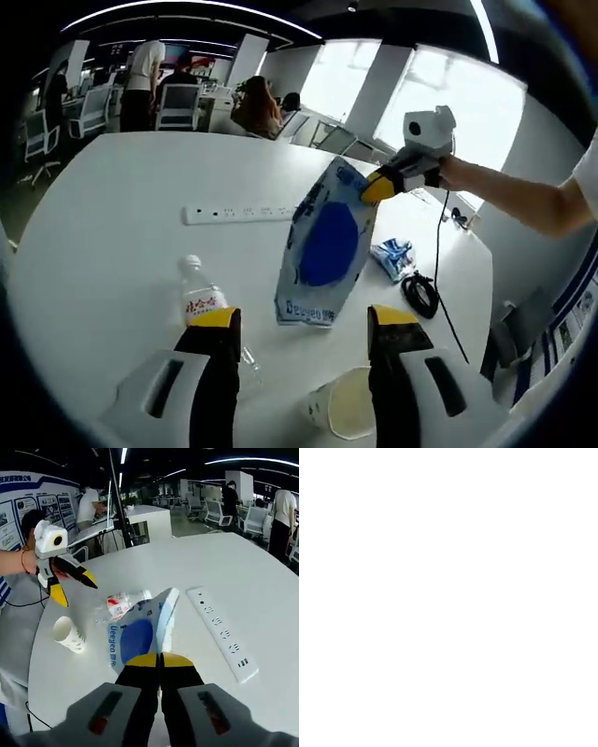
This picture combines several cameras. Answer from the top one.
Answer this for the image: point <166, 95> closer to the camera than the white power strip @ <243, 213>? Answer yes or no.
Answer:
No
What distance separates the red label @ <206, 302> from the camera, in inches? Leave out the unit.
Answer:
6.5
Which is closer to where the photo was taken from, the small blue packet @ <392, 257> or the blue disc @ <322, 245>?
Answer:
blue disc
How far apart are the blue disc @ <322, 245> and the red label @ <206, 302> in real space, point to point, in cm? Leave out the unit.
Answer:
14.7
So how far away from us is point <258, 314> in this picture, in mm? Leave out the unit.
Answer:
233
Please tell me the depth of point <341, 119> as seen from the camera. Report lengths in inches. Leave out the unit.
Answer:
119.8
